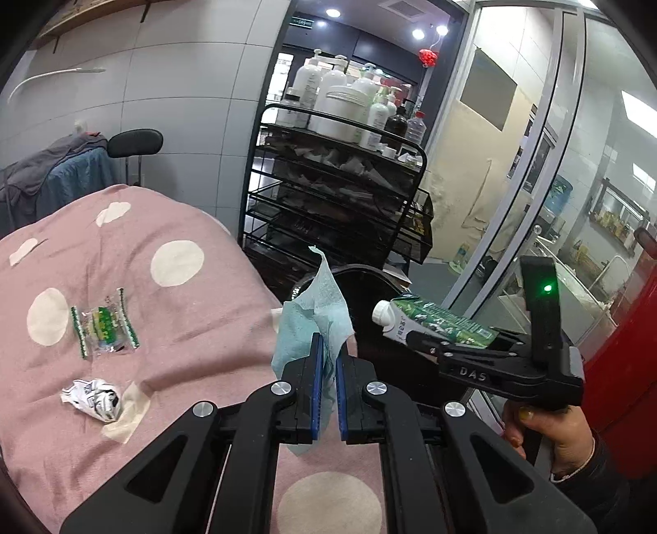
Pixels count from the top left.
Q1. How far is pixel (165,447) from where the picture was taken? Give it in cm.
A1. 4.4

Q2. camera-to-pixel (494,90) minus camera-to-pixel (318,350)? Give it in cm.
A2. 101.3

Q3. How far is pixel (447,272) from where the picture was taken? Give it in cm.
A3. 199.5

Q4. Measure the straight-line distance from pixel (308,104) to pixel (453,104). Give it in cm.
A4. 112.6

